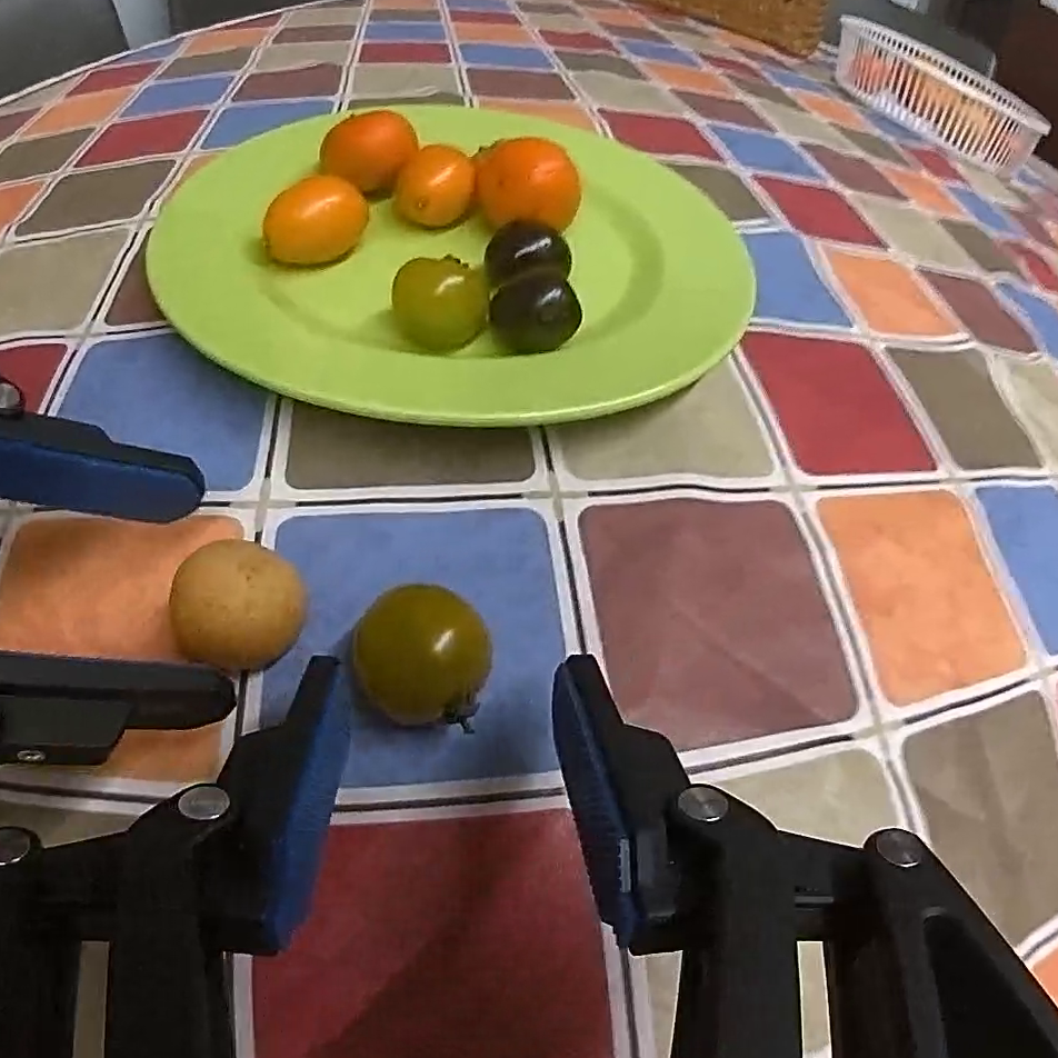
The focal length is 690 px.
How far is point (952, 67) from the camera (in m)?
0.540
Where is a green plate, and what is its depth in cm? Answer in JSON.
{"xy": [666, 282], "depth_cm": 22.5}
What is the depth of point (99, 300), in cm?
22.4
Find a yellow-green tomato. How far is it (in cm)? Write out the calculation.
Position in the image: (419, 638)
Edges: (421, 584), (421, 725)
Size in the image = 725 - 584 = 141 px
Physical size: about 2.7 cm
Distance from the camera = focal length * physical size / size in the image = 690 * 2.7 / 141 = 13.2 cm
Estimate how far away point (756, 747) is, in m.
0.137
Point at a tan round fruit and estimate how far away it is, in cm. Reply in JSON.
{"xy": [233, 594], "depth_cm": 12.8}
